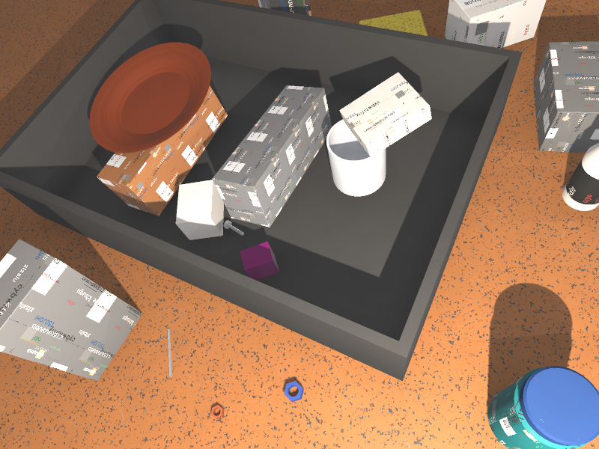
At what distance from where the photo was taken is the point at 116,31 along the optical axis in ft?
2.334

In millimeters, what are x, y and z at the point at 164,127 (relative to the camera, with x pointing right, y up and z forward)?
(-190, 136, 625)

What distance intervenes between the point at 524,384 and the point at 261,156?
367mm

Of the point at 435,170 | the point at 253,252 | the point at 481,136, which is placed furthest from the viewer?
the point at 435,170

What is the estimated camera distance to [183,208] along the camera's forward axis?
0.598 m

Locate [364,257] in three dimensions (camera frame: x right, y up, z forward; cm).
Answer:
(8.4, -4.2, 57.4)

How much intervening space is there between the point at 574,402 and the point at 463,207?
19.6cm

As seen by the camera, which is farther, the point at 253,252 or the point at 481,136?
the point at 253,252

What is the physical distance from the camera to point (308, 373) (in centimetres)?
51.9

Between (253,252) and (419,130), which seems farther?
(419,130)

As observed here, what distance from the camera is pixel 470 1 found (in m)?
0.659

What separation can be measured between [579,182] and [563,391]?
28.3cm

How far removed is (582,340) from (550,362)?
4.4 cm

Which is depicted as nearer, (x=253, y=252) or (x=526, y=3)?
(x=253, y=252)

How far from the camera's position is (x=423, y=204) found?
1.955ft

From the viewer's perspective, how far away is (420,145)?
642 millimetres

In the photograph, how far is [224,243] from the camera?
0.620 meters

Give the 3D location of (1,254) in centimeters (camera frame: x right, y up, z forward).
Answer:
(-45.8, -4.7, 68.2)

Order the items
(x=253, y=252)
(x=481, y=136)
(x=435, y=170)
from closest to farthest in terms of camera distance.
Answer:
(x=481, y=136) → (x=253, y=252) → (x=435, y=170)

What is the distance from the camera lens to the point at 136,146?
608 millimetres

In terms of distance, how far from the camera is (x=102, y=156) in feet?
2.434

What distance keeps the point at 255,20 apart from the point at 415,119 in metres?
0.319

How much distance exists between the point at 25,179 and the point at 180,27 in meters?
0.363
